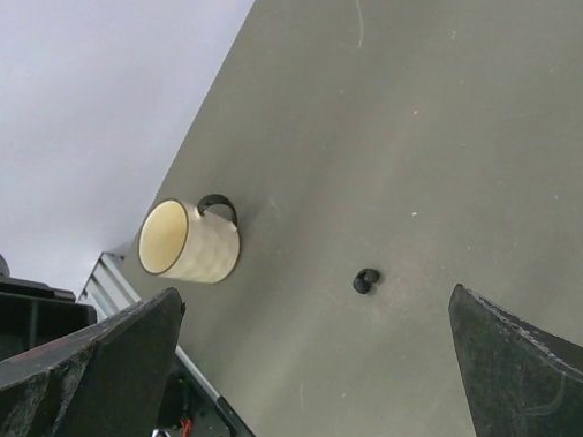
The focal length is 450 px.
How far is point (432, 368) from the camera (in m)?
0.388
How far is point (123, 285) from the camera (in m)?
0.682
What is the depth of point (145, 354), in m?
0.119
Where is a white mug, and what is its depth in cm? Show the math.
Position in the image: (190, 243)
Opposite edges: (139, 238), (239, 238)
Size in the image = 239 − 139 = 100 px
Real size ≈ 11.5 cm
Depth = focal length × real size ÷ size in the image = 450 × 11.5 ÷ 100 = 51.8 cm
